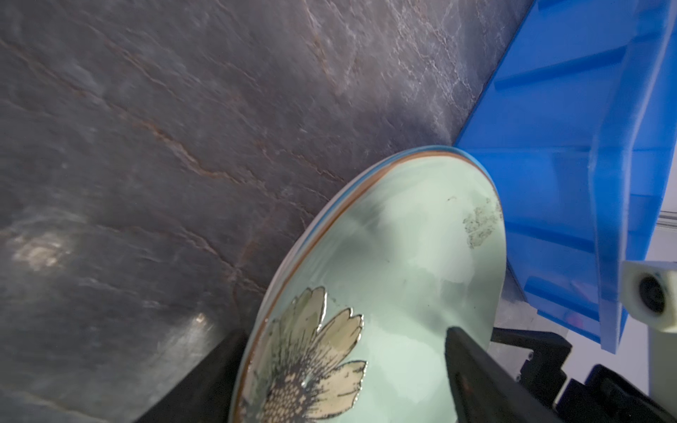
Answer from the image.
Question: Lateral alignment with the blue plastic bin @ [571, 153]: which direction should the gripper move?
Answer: right

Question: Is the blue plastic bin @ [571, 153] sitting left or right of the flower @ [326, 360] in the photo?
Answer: right

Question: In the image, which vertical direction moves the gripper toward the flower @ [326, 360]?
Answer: down

